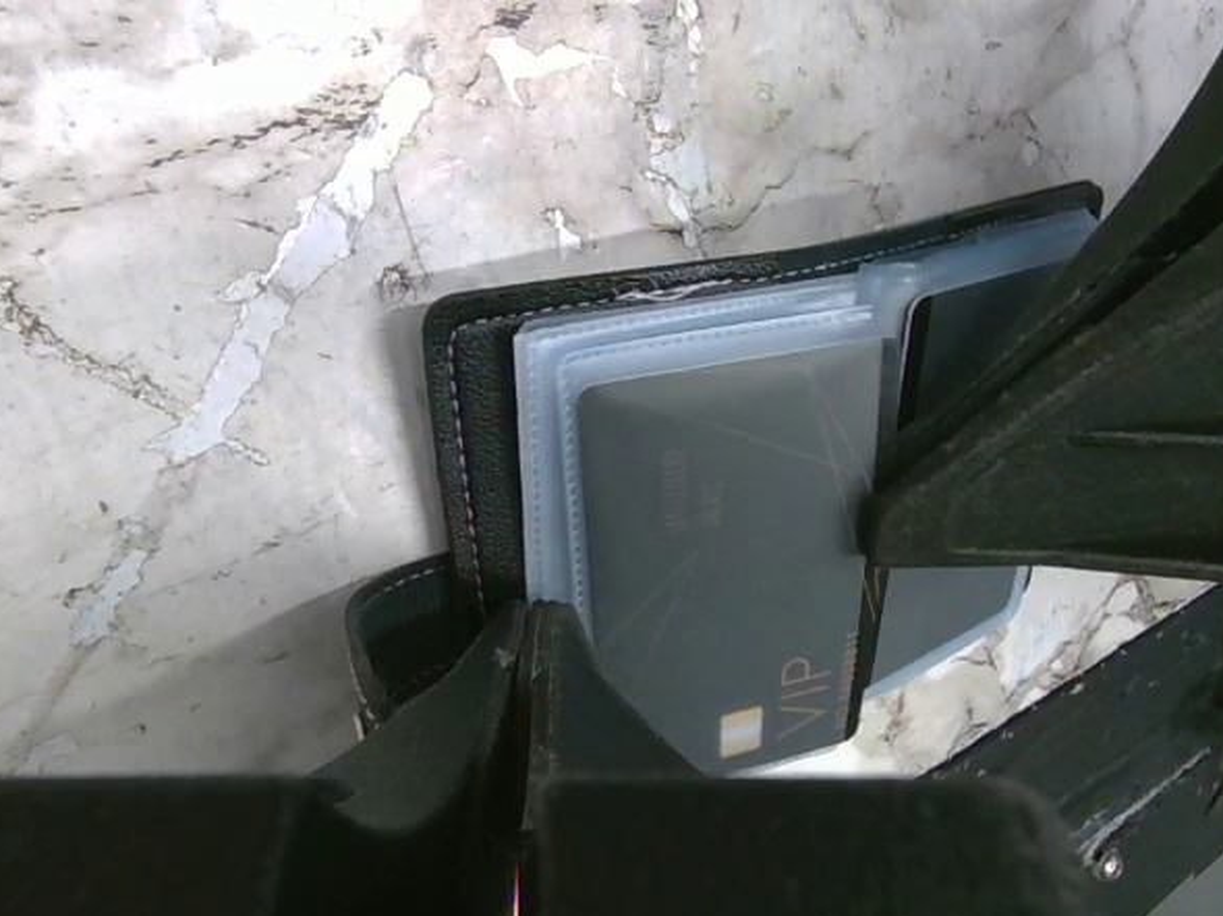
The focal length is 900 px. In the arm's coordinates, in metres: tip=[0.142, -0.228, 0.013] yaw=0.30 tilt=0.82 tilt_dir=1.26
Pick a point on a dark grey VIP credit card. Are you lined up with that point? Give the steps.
Dark grey VIP credit card: pixel (728, 450)
Spot straight below the gripper: (509, 607)
Offset right in the image ≈ 0.027 m
Offset up in the image ≈ 0.028 m
Image right, in the arm's axes = (cos(yaw), sin(yaw)) = (cos(0.30), sin(0.30)) = (0.955, 0.296)
Image up, in the arm's axes = (-sin(yaw), cos(yaw)) = (-0.296, 0.955)
Move = offset right × image right + offset up × image up = 0.027 × (0.955, 0.296) + 0.028 × (-0.296, 0.955) = (0.017, 0.035) m
Target = tip + move = (0.142, -0.228) + (0.017, 0.035) = (0.159, -0.193) m
Length of the move = √(0.017² + 0.035²) = 0.039 m
Lined up (within 0.02 m)? 0.039 ≥ 0.02, so no
